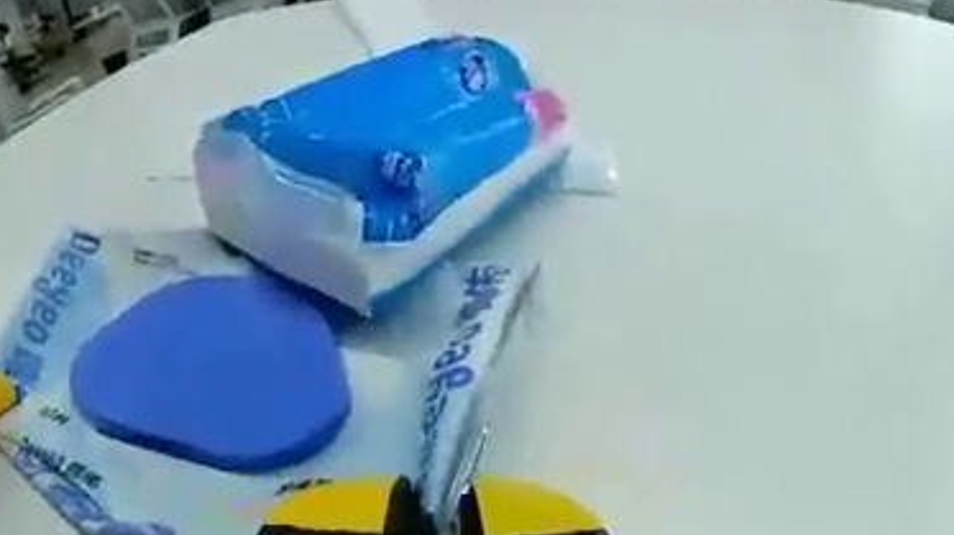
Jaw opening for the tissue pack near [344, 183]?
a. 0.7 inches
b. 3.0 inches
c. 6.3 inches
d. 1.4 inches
b. 3.0 inches
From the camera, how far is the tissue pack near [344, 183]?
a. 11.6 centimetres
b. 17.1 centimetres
b. 17.1 centimetres
